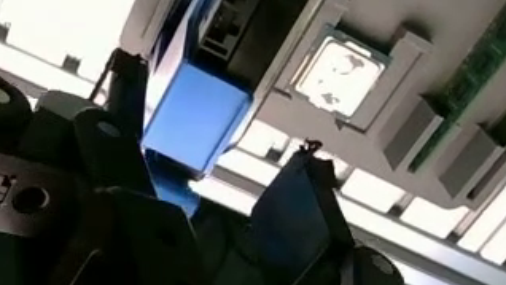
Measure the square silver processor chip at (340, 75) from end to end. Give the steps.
Real size ≈ 3.4 cm
Edge pixels: (320, 107), (359, 45)
Size in the image = sqrt((359 - 320)^2 + (107 - 45)^2) = 73 px
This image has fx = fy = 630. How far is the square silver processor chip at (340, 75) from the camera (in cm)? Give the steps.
Distance from the camera = focal length * real size / size in the image = 630 * 3.4 / 73 = 29.3 cm
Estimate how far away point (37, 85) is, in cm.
33.3
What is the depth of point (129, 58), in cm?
15.1
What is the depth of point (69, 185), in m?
0.105
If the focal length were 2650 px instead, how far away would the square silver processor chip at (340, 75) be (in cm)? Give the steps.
Distance from the camera = focal length * real size / size in the image = 2650 * 3.4 / 73 = 123.4 cm
